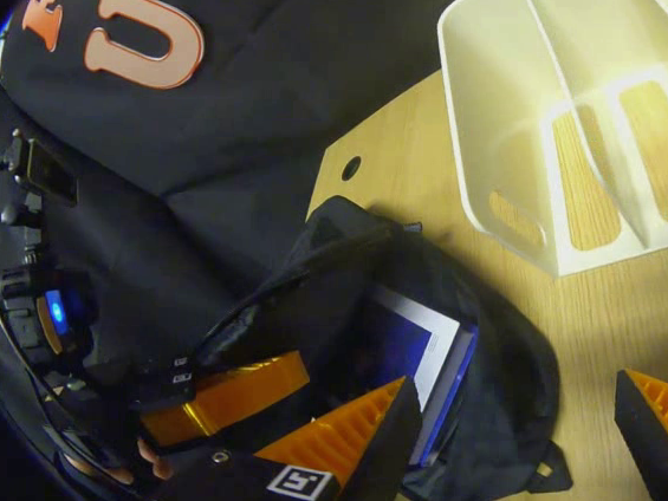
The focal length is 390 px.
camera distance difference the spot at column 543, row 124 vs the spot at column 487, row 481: 9.6 cm
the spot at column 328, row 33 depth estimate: 51.9 cm
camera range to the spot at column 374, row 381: 36.1 cm
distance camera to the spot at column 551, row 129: 32.2 cm
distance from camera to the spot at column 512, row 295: 29.7 cm
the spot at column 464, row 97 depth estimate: 25.3 cm
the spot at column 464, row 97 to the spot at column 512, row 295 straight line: 19.4 cm
